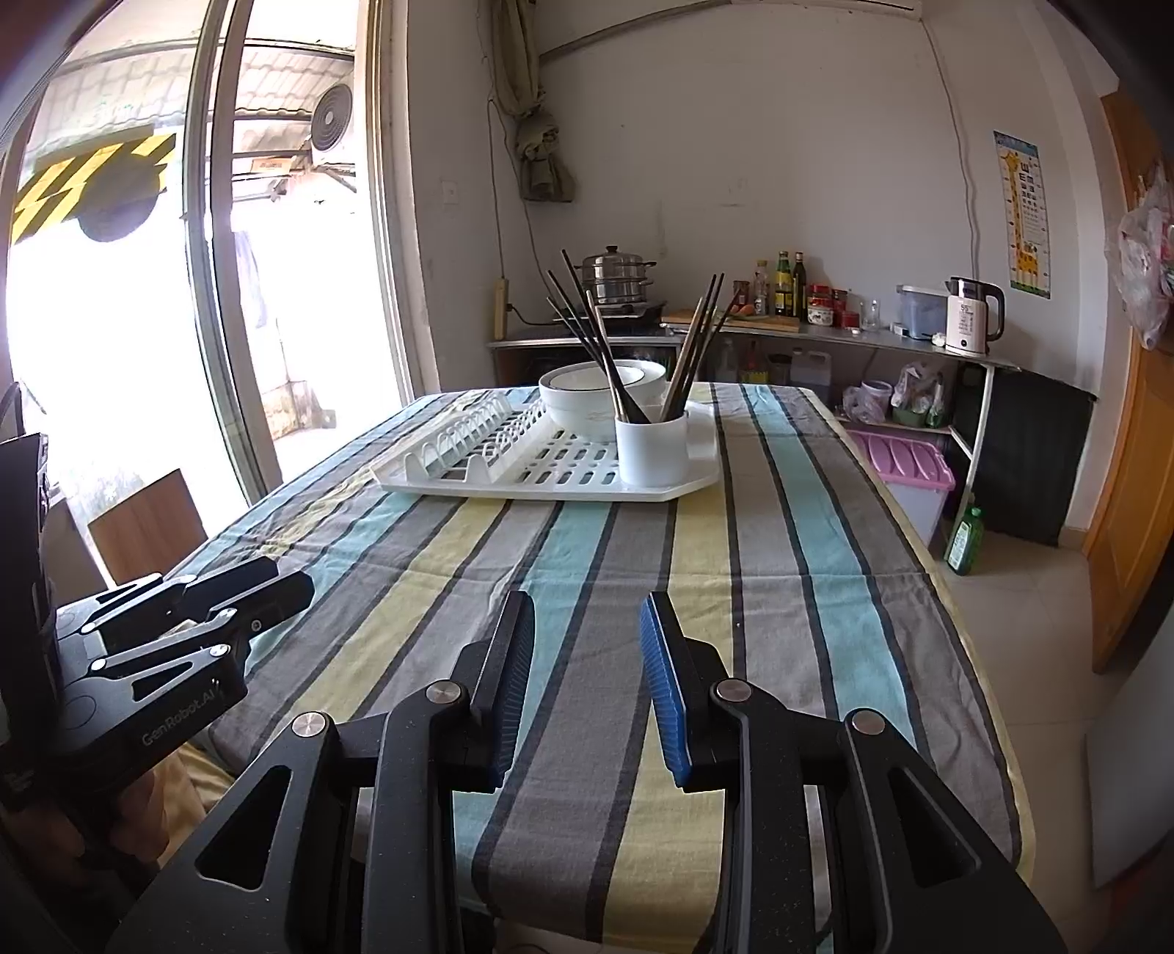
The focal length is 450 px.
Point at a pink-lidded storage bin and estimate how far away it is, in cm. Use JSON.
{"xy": [915, 472], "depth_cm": 116.0}
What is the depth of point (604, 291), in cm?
148.2
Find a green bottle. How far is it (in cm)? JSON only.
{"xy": [963, 548], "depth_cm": 109.5}
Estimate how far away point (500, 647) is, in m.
0.091
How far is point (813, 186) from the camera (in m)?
1.241
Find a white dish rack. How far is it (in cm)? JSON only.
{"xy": [556, 468], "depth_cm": 47.7}
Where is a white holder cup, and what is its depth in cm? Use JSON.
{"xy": [654, 452], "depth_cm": 39.3}
